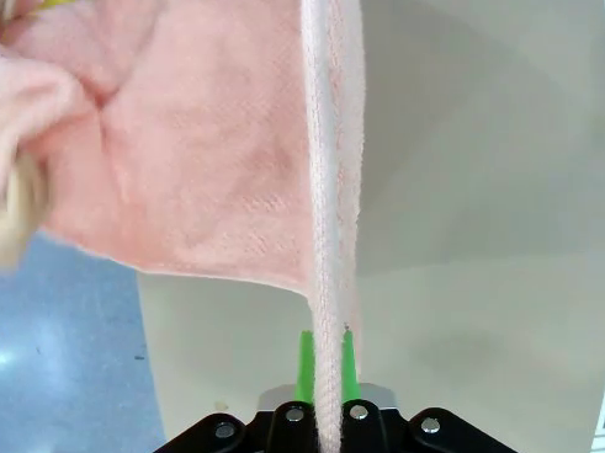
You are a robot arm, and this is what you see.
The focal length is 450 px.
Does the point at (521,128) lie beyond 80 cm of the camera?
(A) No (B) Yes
(A) No
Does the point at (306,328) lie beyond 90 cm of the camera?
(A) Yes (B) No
(B) No
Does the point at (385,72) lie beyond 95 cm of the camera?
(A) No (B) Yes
(A) No
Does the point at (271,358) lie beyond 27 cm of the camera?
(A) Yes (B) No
(A) Yes
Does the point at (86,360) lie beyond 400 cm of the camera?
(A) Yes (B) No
(B) No
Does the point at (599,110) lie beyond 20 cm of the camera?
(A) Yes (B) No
(A) Yes
